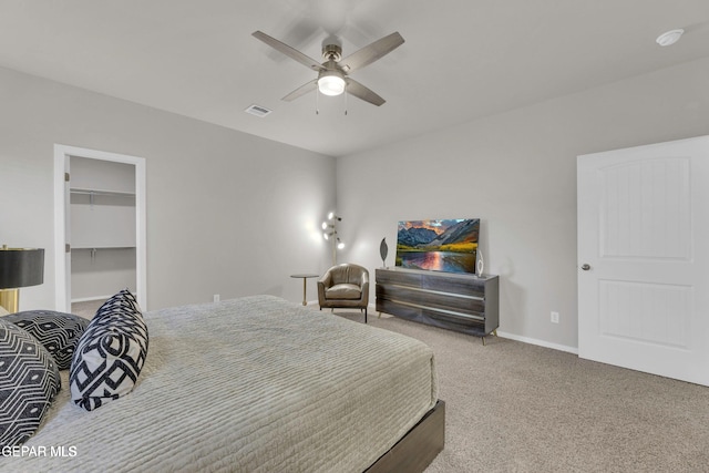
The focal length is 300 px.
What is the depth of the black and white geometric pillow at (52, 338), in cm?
134.7
